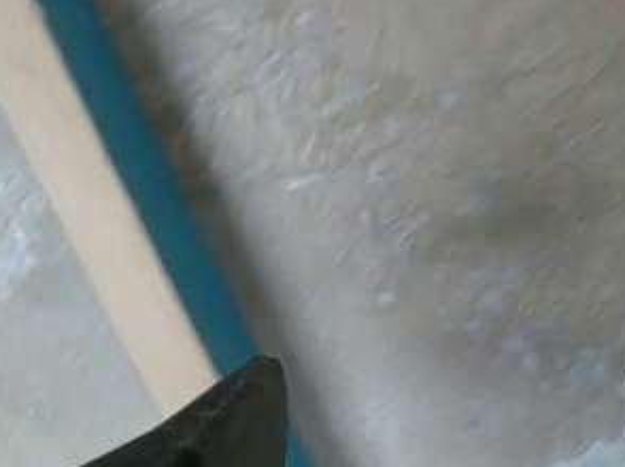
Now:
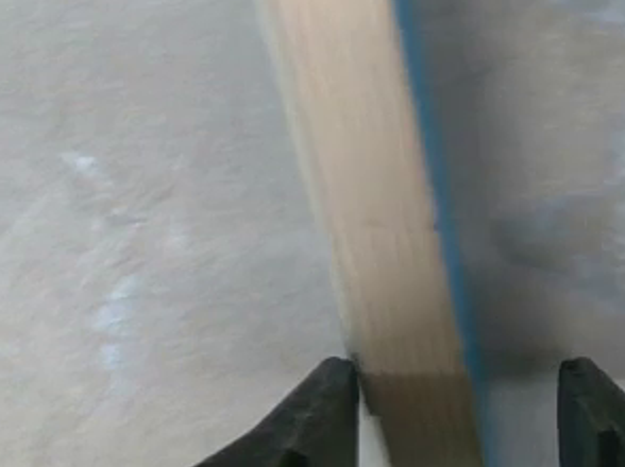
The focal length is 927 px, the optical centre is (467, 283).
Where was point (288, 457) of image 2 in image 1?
on the gripper
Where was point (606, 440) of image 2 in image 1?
on the gripper
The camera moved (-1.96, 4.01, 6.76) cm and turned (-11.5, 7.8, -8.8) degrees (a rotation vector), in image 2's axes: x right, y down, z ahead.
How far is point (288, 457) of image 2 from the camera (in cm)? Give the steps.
In image 1: it moves with the camera, so can't triangulate
Depth by eye ≈ 10.0 cm
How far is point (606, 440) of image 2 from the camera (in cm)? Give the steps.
In image 1: it moves with the camera, so can't triangulate
Depth by eye ≈ 10.9 cm
